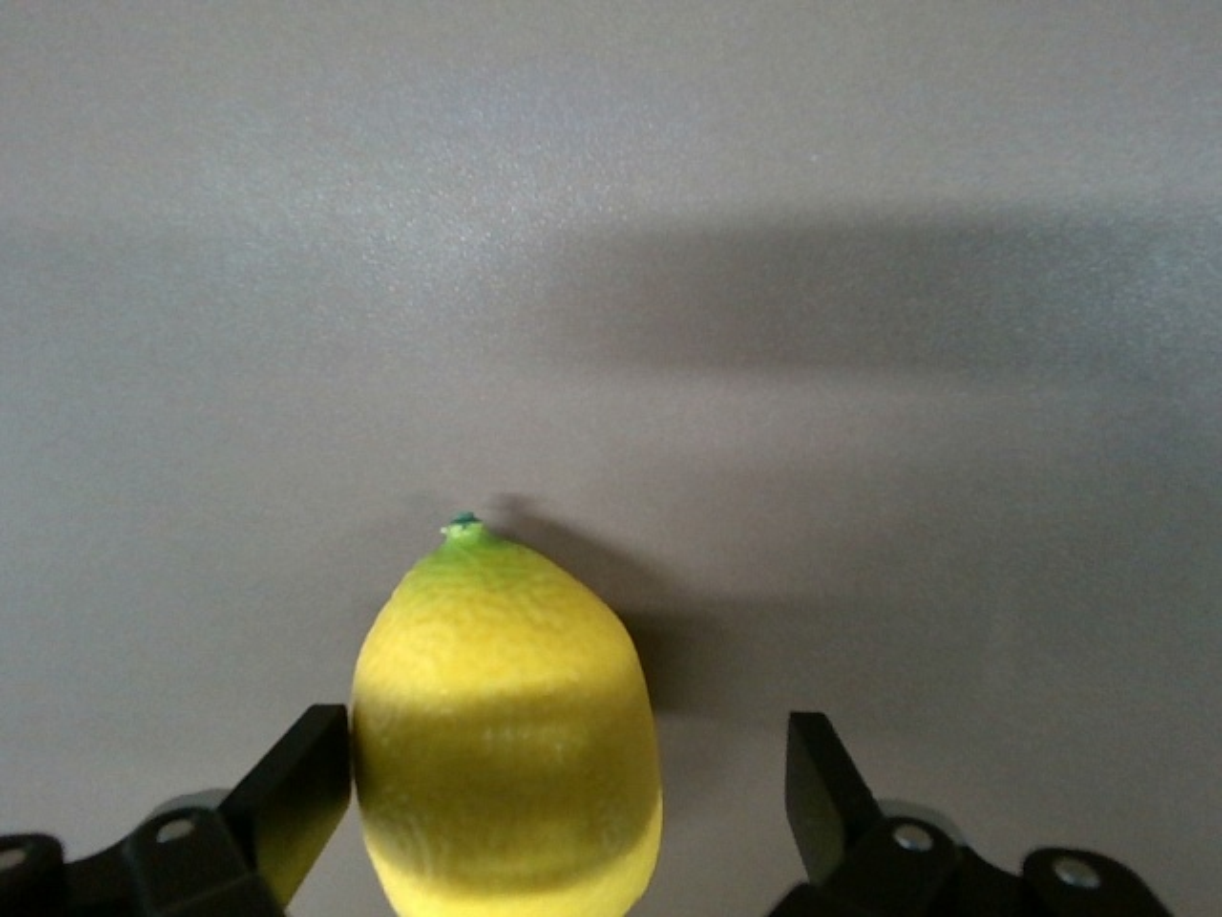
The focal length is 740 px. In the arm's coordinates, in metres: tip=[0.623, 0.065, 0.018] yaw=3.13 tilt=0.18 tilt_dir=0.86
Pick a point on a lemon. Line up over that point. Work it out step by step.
Lemon: pixel (505, 736)
Going straight down, the gripper lands at: (570, 746)
Offset right in the image ≈ -0.006 m
Offset up in the image ≈ 0.021 m
Image right, in the arm's axes = (cos(yaw), sin(yaw)) = (cos(3.13), sin(3.13)) = (-1.000, 0.012)
Image up, in the arm's axes = (-sin(yaw), cos(yaw)) = (-0.012, -1.000)
Move = offset right × image right + offset up × image up = -0.006 × (-1.000, 0.012) + 0.021 × (-0.012, -1.000) = (0.006, -0.021) m
Goal = tip + move = (0.623, 0.065) + (0.006, -0.021) = (0.629, 0.044) m
Distance to move = √(0.006² + (-0.021)²) = 0.022 m
Lined up already (within 0.02 m)? 0.022 ≥ 0.02, so no
